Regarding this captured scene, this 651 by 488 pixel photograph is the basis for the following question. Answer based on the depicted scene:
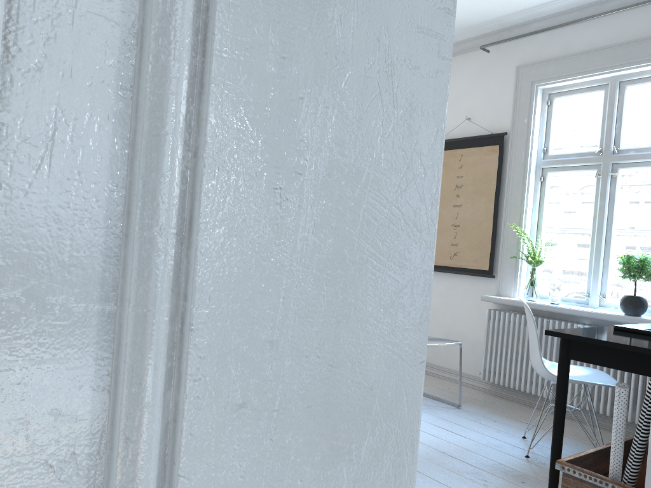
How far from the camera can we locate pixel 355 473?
0.24m

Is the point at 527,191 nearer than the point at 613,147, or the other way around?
the point at 613,147

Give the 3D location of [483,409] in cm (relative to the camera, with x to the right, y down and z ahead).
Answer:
(108, 106, 386)

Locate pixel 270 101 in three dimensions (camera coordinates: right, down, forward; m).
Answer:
(-0.02, -0.05, 0.20)

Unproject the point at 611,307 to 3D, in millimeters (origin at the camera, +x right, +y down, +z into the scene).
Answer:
(1932, 361, 3803)

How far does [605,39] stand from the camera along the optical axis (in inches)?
151

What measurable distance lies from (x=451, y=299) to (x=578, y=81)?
6.32 ft

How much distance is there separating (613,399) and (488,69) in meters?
2.67

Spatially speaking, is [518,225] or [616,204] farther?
[518,225]

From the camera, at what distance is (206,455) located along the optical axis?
20cm

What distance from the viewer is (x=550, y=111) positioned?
423 centimetres

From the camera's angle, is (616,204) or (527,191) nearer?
(616,204)

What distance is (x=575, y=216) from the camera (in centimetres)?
406

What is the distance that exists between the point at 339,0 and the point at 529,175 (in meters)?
4.33

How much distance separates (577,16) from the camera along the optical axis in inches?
155

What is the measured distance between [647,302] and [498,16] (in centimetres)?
227

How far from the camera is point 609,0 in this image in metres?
3.74

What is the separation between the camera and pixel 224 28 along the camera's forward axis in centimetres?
19

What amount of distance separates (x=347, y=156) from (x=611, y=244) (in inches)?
161

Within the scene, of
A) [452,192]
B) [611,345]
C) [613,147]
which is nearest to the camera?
[611,345]

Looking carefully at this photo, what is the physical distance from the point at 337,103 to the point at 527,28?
4587mm

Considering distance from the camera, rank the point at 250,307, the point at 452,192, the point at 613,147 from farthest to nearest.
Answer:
the point at 452,192
the point at 613,147
the point at 250,307

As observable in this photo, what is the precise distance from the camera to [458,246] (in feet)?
15.3
